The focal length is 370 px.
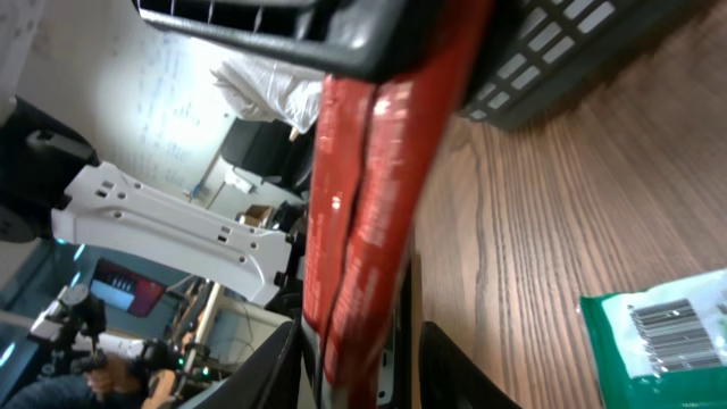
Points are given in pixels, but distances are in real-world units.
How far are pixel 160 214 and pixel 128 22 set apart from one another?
2863mm

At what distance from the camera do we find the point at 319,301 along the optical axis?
0.076m

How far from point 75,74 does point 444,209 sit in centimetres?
341.8

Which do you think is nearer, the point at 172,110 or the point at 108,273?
the point at 108,273

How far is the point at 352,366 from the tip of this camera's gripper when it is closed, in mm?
21

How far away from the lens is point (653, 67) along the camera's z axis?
0.312 meters

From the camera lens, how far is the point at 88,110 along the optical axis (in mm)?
3017

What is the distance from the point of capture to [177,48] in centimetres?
258.7

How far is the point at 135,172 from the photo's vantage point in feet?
11.283

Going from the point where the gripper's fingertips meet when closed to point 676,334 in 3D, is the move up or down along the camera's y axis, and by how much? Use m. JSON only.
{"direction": "down", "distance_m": 0.040}

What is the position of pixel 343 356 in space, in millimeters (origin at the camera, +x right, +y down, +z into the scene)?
(-3, 30, 73)

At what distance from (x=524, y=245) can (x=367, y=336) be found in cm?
31.5

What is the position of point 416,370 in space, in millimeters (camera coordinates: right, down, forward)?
(61, 180, 395)

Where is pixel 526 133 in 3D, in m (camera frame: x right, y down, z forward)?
(0.186, -0.078, 0.408)

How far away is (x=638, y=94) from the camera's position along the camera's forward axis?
31.2 cm

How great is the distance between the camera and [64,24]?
2.571 m

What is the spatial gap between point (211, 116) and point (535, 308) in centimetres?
304.8

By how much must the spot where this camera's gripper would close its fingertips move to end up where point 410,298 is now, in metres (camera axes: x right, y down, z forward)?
(0.063, 0.082, 0.362)

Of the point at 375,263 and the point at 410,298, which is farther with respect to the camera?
the point at 410,298

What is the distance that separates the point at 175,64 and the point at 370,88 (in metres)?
3.133

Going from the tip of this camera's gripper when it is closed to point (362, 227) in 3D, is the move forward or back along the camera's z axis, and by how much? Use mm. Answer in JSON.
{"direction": "back", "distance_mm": 36}

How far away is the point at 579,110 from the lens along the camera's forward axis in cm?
35.9

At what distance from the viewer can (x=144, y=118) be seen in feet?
9.920

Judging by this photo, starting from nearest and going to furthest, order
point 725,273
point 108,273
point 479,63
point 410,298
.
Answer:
point 479,63 < point 725,273 < point 410,298 < point 108,273

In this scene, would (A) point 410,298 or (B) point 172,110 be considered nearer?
(A) point 410,298

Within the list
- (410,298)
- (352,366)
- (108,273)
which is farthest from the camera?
(108,273)

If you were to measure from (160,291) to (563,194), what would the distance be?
2.151 meters
